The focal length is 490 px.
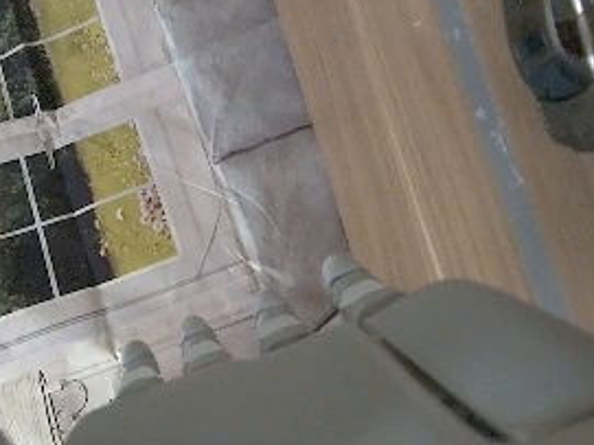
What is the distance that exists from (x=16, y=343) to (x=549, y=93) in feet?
1.384

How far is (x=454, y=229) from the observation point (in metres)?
0.329

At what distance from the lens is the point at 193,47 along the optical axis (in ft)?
1.725

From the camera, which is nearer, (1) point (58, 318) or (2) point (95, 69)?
(1) point (58, 318)

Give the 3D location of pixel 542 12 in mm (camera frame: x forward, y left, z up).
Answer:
(194, -75, 63)

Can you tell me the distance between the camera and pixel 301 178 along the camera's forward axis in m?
0.526

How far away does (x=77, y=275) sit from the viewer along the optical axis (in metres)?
0.442

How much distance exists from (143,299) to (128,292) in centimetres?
1.6

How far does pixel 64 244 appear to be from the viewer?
0.447 meters

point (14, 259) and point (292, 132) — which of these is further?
point (292, 132)

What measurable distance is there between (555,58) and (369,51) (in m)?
0.185

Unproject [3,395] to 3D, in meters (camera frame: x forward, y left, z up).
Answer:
(0.396, 0.270, -0.150)

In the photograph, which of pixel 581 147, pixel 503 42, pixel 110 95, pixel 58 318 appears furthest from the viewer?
pixel 110 95

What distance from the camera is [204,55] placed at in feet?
1.728

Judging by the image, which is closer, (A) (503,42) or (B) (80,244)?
(A) (503,42)

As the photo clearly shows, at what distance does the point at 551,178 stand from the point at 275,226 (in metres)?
0.292

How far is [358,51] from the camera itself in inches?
15.13

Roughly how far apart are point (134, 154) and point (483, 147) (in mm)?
331

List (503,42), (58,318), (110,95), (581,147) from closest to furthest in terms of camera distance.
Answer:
(581,147)
(503,42)
(58,318)
(110,95)

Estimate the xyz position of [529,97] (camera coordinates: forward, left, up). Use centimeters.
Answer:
(24.2, -9.0, 4.7)

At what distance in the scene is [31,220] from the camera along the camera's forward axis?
44.4 centimetres

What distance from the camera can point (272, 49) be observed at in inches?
21.44

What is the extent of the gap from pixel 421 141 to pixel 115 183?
293mm
